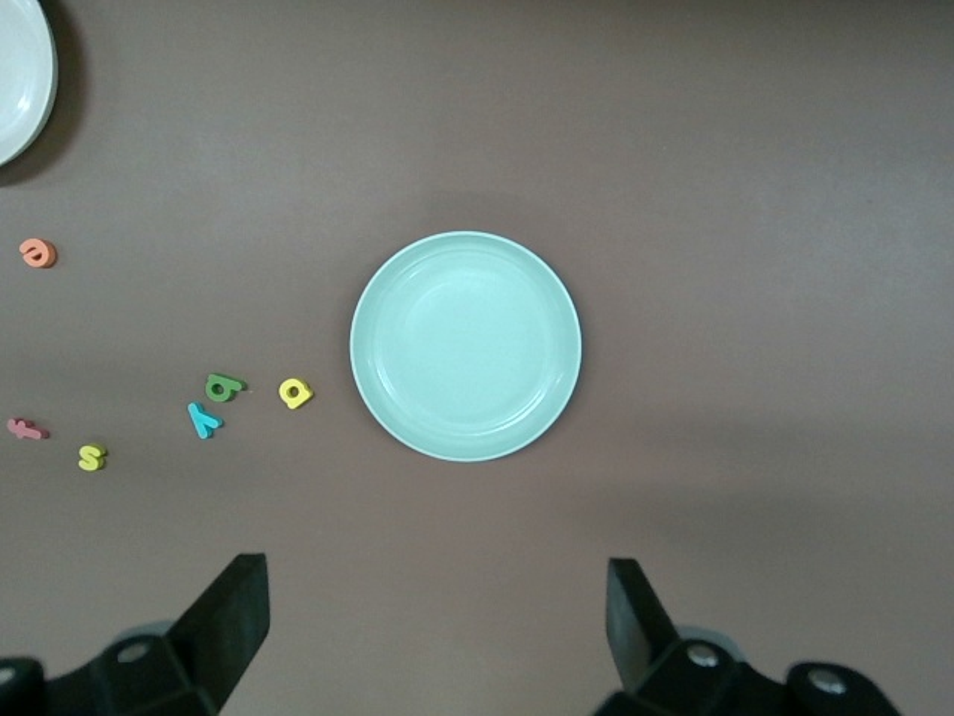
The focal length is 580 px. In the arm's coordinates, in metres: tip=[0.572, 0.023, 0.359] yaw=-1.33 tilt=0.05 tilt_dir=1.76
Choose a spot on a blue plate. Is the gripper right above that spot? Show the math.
Blue plate: at (468, 343)
Going straight down, the gripper lands at: (486, 382)
Gap right in the picture ≈ -0.015 m
Gap up in the picture ≈ 0.035 m
Picture right, in the arm's axes = (cos(yaw), sin(yaw)) = (cos(-1.33), sin(-1.33)) = (0.238, -0.971)
Picture up, in the arm's axes = (-sin(yaw), cos(yaw)) = (0.971, 0.238)
Move = gap right × picture right + gap up × picture up = -0.015 × (0.238, -0.971) + 0.035 × (0.971, 0.238) = (0.030, 0.023) m
Goal = tip + move = (0.572, 0.023) + (0.030, 0.023) = (0.602, 0.046) m
Distance to move = √(0.030² + 0.023²) = 0.038 m
Lined up (within 0.02 m)? 0.038 ≥ 0.02, so no
